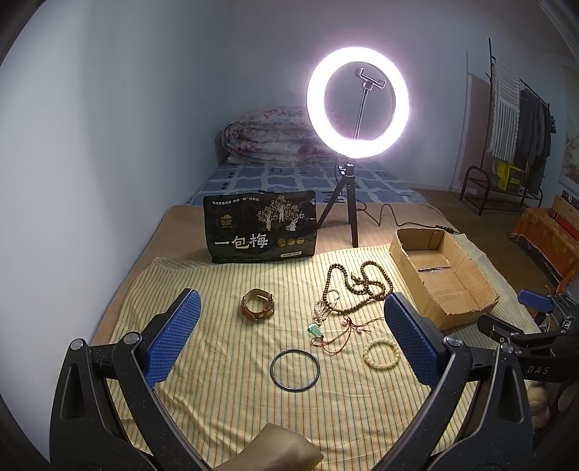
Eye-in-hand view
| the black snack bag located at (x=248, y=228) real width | 15 centimeters |
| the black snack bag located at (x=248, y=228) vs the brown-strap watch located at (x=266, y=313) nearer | The brown-strap watch |
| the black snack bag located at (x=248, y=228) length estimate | 23 centimeters |
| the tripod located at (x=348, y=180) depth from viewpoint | 51 centimeters |
